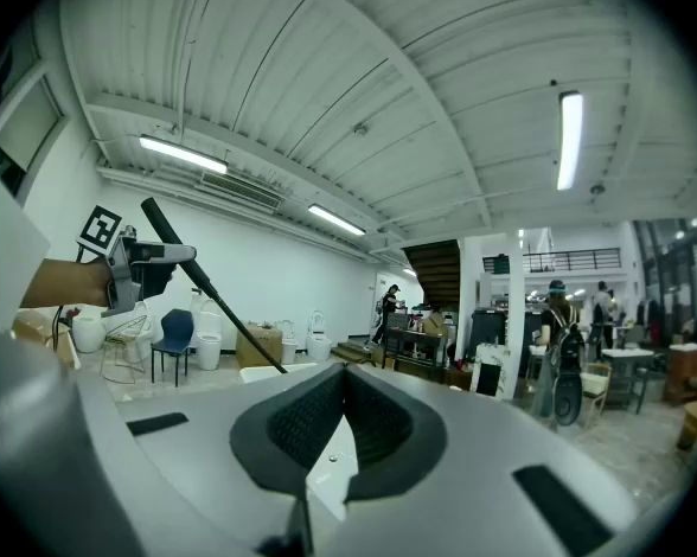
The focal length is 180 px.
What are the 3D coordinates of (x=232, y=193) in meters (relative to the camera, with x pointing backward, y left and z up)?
(-2.261, 1.736, 1.284)

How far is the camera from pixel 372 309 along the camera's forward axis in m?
5.324

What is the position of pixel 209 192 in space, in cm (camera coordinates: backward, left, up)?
(-216.1, 212.9, 132.6)

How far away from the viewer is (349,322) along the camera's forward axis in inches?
182.90

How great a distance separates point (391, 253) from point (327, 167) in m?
3.186

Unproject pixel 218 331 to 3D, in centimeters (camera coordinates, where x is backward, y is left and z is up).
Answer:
(-241.8, 207.6, -84.6)

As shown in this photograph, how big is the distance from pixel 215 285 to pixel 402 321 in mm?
3582

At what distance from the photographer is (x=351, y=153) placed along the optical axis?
180.6 cm

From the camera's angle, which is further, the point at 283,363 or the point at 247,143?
the point at 283,363

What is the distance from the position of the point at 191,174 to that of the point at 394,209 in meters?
3.356

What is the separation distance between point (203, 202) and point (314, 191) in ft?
5.904

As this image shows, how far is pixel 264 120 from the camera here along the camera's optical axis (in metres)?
1.338

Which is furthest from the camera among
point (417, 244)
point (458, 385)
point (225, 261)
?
point (417, 244)

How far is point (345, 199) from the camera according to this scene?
252.3 centimetres

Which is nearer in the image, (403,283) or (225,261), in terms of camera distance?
(225,261)

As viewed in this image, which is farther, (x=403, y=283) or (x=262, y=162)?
(x=403, y=283)

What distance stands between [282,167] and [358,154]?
905 millimetres

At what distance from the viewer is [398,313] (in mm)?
3633

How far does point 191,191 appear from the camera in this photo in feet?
6.590

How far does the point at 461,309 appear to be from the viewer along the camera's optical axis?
2.870m

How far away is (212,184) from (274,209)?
1031mm

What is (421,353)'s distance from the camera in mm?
3038

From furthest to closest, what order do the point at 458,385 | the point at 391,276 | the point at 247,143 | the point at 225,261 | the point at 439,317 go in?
the point at 391,276, the point at 439,317, the point at 225,261, the point at 458,385, the point at 247,143
